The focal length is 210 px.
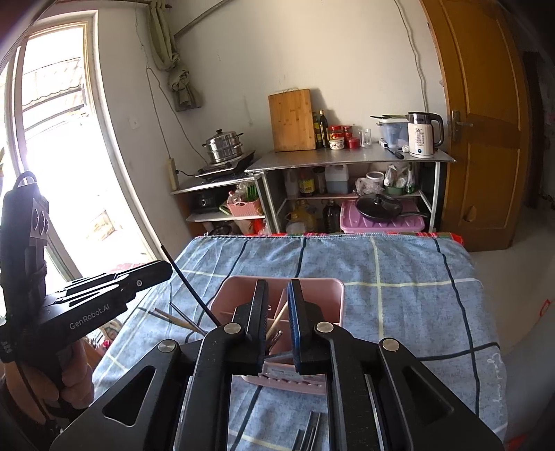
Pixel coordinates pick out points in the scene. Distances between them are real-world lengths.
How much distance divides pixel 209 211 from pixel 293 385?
1.474 metres

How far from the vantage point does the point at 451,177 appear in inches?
35.94

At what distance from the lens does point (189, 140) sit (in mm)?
1541

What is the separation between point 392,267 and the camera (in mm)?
385

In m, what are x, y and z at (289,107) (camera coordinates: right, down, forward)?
(0.094, -0.868, 1.295)

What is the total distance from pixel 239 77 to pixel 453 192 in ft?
5.506

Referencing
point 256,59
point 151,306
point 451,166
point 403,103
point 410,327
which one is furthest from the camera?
point 256,59

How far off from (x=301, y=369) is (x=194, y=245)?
0.623 metres

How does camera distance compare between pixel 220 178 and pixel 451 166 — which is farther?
pixel 220 178

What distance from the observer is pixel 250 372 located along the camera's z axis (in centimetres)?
6.5

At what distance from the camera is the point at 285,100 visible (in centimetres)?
128.1

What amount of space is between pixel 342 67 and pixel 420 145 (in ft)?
2.493

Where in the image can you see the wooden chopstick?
(276, 323)

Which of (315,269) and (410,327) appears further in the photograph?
(315,269)

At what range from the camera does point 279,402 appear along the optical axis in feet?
0.744

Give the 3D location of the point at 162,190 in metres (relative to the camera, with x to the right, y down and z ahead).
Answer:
(-0.818, -0.308, 1.365)

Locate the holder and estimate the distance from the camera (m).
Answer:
(326, 288), 0.235 m

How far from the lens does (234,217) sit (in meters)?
1.421

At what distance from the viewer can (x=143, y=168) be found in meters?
1.192

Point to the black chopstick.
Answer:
(188, 287)
